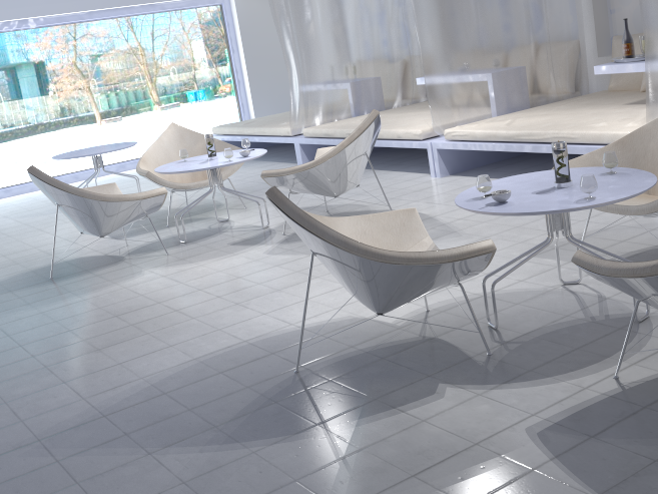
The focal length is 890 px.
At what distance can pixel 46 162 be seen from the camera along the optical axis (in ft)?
40.4

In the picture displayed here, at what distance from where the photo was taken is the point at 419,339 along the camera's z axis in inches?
147

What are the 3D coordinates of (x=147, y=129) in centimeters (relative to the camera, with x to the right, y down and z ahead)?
(-266, -172, 1303)

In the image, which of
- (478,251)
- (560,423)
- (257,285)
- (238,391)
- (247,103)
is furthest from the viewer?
(247,103)

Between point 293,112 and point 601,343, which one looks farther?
point 293,112

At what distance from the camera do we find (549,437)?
2738 millimetres

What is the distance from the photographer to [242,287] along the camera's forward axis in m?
4.99

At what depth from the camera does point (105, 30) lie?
12513 millimetres

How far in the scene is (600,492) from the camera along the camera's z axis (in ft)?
7.87

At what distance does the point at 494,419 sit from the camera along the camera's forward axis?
2.92m

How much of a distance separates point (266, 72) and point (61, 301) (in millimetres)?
7191

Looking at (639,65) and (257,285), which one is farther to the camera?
(639,65)

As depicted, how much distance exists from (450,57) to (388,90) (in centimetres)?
243

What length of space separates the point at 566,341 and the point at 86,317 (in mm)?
2669

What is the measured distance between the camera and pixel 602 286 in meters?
4.01

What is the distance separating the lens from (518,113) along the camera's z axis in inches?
290

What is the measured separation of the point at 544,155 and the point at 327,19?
2942mm

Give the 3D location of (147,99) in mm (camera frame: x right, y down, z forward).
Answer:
(-2651, -2156, 12963)

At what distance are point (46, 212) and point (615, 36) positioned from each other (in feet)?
18.6

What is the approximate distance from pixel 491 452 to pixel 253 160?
25.6 feet

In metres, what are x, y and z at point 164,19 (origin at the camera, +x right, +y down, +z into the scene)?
(-2.42, -3.34, 12.95)

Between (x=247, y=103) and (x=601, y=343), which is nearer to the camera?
(x=601, y=343)

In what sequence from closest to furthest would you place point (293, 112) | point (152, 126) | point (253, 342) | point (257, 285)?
point (253, 342) → point (257, 285) → point (293, 112) → point (152, 126)
